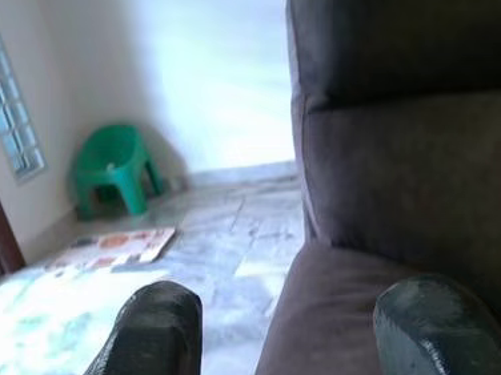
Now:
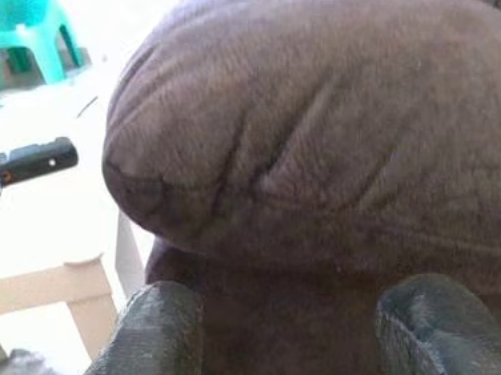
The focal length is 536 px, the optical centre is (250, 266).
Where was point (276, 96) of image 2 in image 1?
out of view
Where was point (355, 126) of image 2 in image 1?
out of view
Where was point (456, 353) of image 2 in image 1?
on the gripper
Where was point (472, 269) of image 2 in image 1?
out of view
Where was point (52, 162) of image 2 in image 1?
out of view
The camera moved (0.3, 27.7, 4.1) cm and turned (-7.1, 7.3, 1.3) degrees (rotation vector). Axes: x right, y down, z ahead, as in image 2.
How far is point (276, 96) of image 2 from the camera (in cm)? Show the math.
Match in image 1: out of view, so can't triangulate
Depth ≈ 19.1 cm
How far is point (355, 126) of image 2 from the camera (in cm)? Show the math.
Match in image 1: out of view, so can't triangulate
Depth ≈ 19.0 cm
